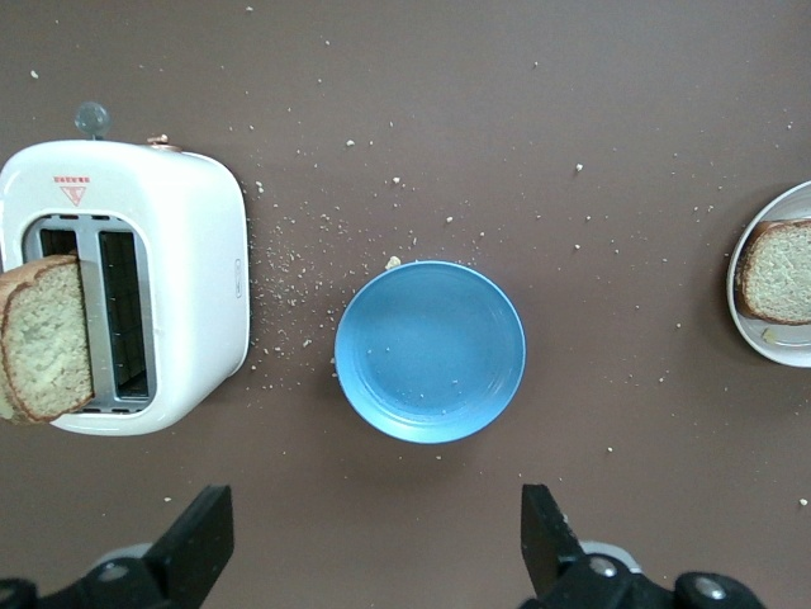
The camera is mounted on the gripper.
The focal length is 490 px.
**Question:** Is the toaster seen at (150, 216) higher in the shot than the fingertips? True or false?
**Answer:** true

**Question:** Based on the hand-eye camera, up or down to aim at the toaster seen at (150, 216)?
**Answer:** up

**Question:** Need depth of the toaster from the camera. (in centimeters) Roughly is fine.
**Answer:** 34

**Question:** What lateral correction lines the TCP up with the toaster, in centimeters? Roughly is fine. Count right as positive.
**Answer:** -17

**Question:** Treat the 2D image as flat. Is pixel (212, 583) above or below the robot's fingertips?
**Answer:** below

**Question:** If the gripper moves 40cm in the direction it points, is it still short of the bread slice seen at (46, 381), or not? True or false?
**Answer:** false

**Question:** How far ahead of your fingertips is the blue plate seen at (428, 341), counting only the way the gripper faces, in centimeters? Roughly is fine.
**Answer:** 36

